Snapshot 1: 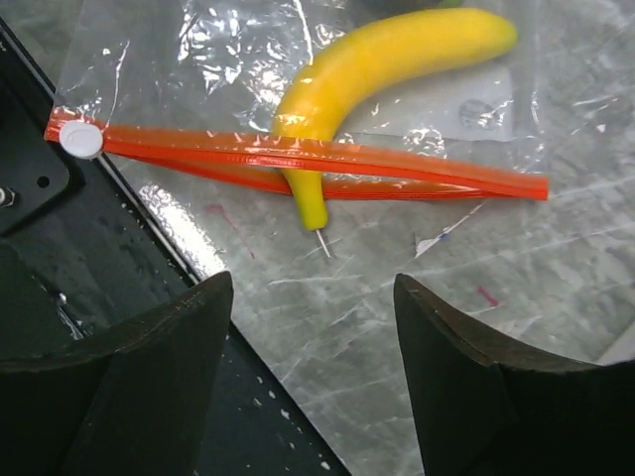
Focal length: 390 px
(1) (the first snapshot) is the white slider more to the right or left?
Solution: left
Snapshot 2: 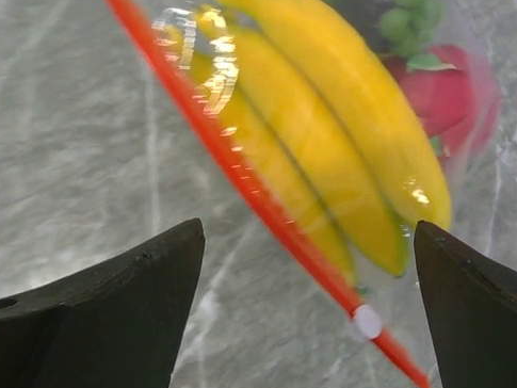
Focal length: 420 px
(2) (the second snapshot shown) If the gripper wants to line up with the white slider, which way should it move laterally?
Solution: right
